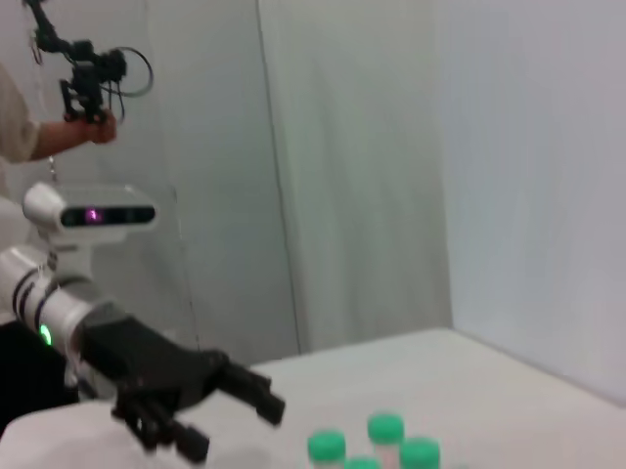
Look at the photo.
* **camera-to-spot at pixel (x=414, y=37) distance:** 115 cm
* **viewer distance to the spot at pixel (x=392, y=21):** 121 cm
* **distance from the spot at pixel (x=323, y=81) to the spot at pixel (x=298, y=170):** 39 cm
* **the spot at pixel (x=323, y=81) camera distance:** 159 cm
